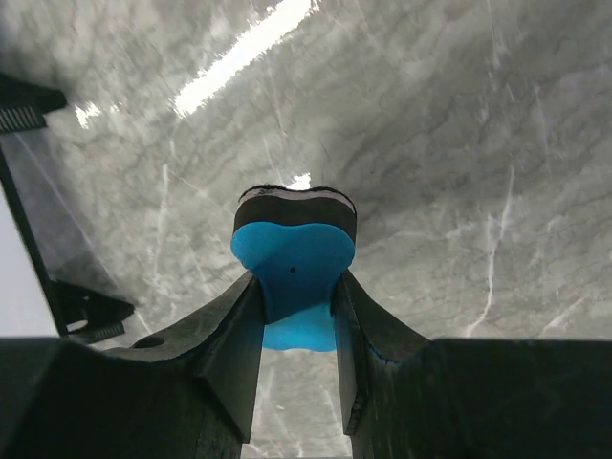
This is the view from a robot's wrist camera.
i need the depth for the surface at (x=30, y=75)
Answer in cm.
The camera is 17.2 cm from the surface at (x=30, y=75).
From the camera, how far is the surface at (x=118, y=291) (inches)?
It's 10.1 in away.
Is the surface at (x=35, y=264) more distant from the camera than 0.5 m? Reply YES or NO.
NO
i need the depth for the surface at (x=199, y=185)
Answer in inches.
7.2 in, roughly.
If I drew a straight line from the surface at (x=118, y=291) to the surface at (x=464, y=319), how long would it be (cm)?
Estimated: 22.1 cm.
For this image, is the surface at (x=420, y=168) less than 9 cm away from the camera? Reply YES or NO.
NO
